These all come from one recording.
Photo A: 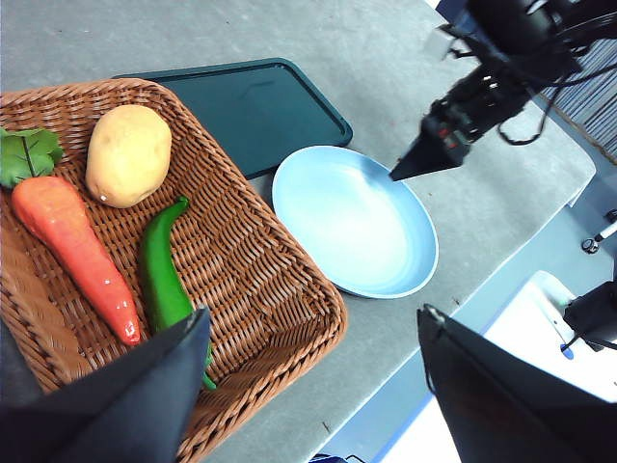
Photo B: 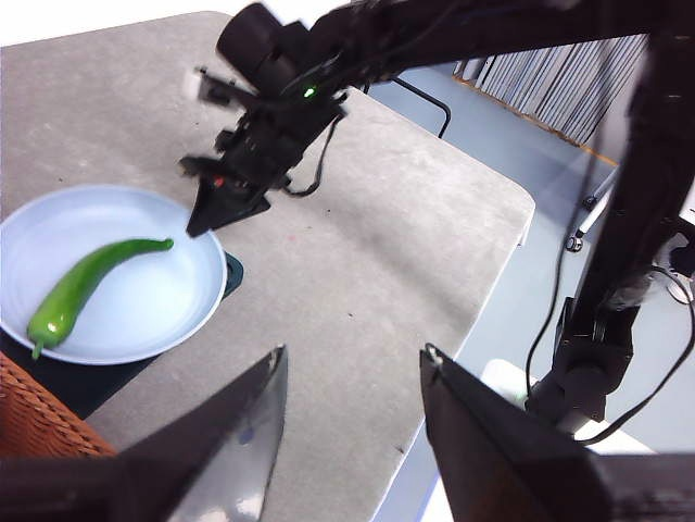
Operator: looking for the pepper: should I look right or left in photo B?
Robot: Left
